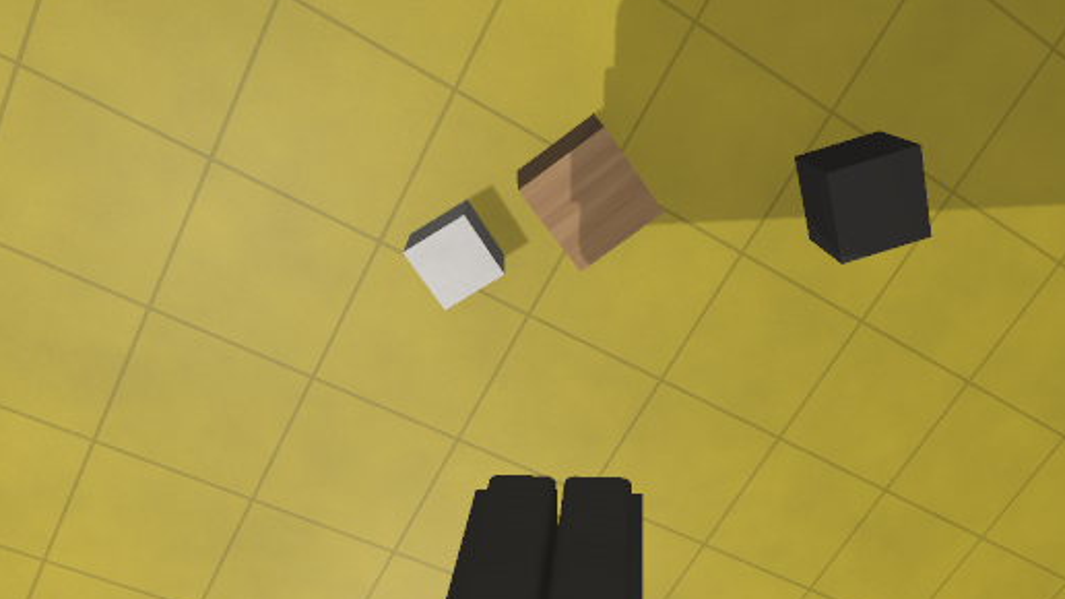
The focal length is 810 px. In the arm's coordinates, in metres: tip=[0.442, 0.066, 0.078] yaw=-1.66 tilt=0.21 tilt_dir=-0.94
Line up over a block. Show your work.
Block: pixel (455, 255)
Spot straight below the gripper: (531, 249)
Error right in the image ≈ -0.023 m
Error up in the image ≈ 0.005 m
Image right, in the arm's axes = (cos(yaw), sin(yaw)) = (cos(-1.66), sin(-1.66)) = (-0.089, -0.996)
Image up, in the arm's axes = (-sin(yaw), cos(yaw)) = (0.996, -0.089)
Move = error right · image right + error up · image up = -0.023 · (-0.089, -0.996) + 0.005 · (0.996, -0.089) = (0.007, 0.022) m
Goal = tip + move = (0.442, 0.066) + (0.007, 0.022) = (0.449, 0.088) m
Length of the move = √(0.007² + 0.022²) = 0.023 m
Lined up to begin with (within 0.02 m)? 0.023 ≥ 0.02, so no
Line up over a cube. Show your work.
Cube: pixel (587, 193)
Spot straight below the gripper: (531, 249)
Error right in the image ≈ 0.015 m
Error up in the image ≈ 0.023 m
Image right, in the arm's axes = (cos(yaw), sin(yaw)) = (cos(-1.66), sin(-1.66)) = (-0.089, -0.996)
Image up, in the arm's axes = (-sin(yaw), cos(yaw)) = (0.996, -0.089)
Move = error right · image right + error up · image up = 0.015 · (-0.089, -0.996) + 0.023 · (0.996, -0.089) = (0.022, -0.017) m
Goal = tip + move = (0.442, 0.066) + (0.022, -0.017) = (0.464, 0.049) m
Length of the move = √(0.022² + (-0.017)²) = 0.028 m
Lined up to begin with (within 0.02 m)? 0.028 ≥ 0.02, so no
